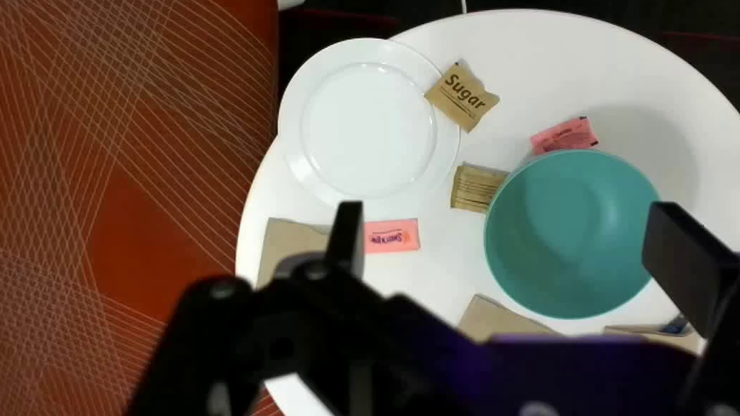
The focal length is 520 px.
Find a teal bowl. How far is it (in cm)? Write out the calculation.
Pixel: (566, 216)
Opposite edges: (561, 318), (576, 150)
Size in the image = sqrt((576 - 561)^2 + (318 - 150)^2) = 169 px
Real size: about 16.7 cm
Depth = focal length * real size / size in the image = 520 * 16.7 / 169 = 51.4 cm
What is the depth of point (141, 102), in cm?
82.4
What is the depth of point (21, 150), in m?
0.844
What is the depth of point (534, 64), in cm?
52.7
